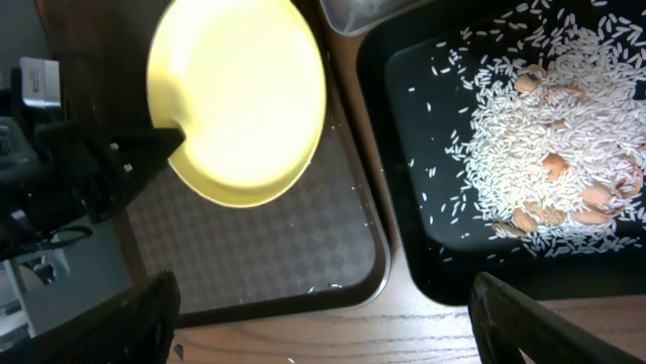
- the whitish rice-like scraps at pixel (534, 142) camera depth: 212 mm.
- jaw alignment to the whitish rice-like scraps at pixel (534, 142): Right: 139 mm and up: 6 mm.
